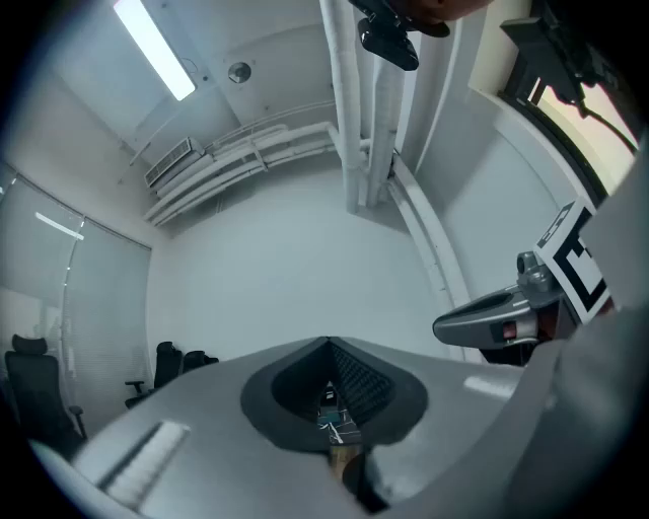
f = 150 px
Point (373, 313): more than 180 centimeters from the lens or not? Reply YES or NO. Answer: NO
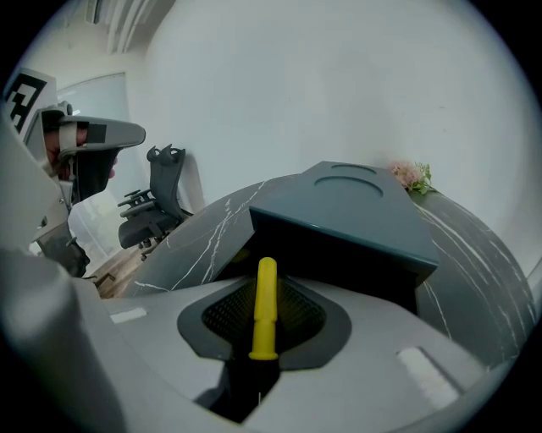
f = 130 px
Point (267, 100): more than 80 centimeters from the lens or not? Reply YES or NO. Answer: NO
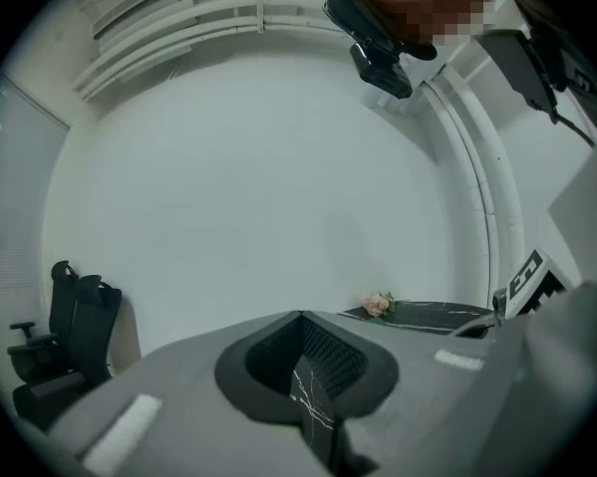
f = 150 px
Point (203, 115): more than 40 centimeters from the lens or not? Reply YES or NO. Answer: YES
